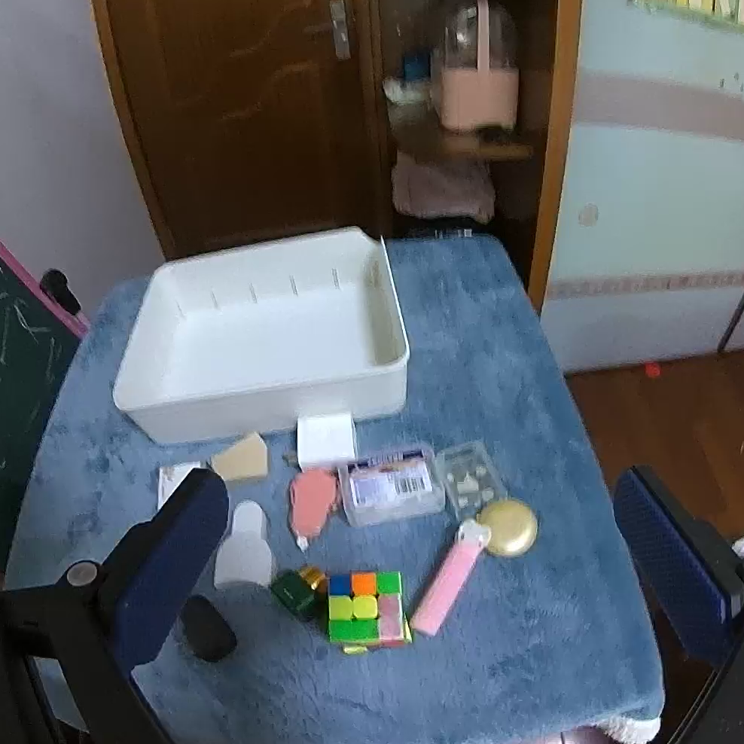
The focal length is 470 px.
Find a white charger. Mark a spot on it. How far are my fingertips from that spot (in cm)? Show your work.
Where the fingertips would meet: pixel (427, 464), depth ≈ 12.9 cm
White charger: pixel (327, 437), depth ≈ 42.4 cm
Forward = object depth - fingertip depth = 42.4 - 12.9 = 29.5 cm
Right of the fingertips ≈ -9.0 cm
Down from the fingertips ≈ 5.9 cm
Total distance = √(forward² + right² + down²) = √(29.5² + (-9.0)² + 5.9²) = 31.4 cm
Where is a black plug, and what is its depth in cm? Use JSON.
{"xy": [209, 627], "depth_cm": 29.6}
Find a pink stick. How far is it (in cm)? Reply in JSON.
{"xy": [444, 588], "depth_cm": 32.7}
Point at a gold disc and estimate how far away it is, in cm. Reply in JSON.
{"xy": [510, 528], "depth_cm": 36.4}
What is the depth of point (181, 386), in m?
0.506
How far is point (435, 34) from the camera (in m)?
1.156
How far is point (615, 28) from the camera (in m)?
0.671
